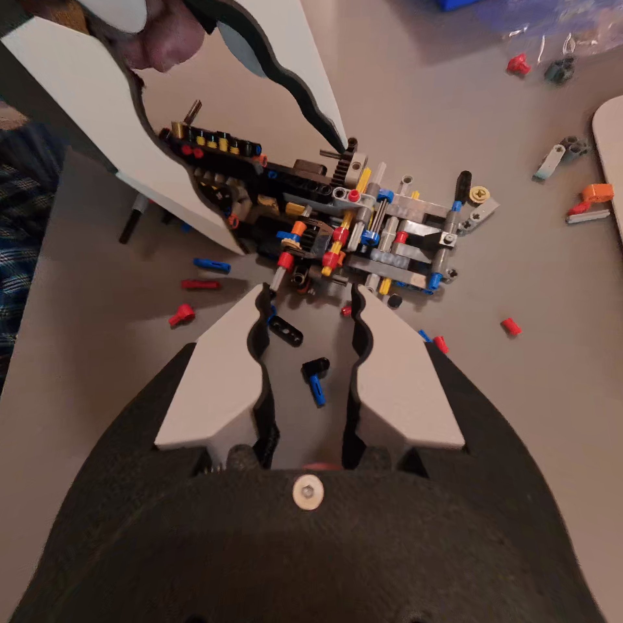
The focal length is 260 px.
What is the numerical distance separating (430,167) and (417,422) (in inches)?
7.23

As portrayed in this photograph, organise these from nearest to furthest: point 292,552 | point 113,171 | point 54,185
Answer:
point 292,552 < point 113,171 < point 54,185

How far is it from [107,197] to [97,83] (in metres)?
0.129

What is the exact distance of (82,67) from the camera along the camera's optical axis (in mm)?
89

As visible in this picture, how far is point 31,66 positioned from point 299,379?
0.160m

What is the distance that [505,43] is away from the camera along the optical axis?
8.19 inches

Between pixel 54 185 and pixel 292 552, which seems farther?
pixel 54 185

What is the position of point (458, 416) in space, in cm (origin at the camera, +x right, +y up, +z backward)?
(3.8, -2.7, -6.8)

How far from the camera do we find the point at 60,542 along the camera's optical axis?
0.046 meters

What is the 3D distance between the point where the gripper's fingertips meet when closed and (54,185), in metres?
0.332

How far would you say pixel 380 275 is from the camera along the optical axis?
0.155 meters

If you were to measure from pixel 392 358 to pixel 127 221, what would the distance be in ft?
0.670

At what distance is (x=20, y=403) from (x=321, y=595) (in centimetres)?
21.5

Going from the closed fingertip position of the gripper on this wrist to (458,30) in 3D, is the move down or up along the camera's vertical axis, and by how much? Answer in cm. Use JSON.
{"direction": "up", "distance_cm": 21.6}

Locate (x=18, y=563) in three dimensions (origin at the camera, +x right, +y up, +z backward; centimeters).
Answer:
(-15.2, -13.1, -13.5)

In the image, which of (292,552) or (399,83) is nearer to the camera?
(292,552)

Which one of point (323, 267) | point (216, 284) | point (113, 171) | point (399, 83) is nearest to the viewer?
point (113, 171)

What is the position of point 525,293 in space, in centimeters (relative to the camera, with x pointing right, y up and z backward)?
(12.8, 1.1, -15.6)

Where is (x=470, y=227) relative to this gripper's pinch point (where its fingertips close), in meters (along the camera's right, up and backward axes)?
(0.101, 0.039, -0.014)

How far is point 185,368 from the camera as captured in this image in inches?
3.18

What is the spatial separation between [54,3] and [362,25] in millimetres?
235

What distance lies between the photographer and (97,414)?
154 mm

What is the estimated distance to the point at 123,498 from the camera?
52mm

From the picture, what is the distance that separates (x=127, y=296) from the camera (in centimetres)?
17.3

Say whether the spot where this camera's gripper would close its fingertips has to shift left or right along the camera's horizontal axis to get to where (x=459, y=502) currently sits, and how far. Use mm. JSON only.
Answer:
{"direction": "right", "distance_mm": 27}

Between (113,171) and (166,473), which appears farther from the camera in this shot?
(113,171)

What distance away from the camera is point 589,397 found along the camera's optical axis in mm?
139
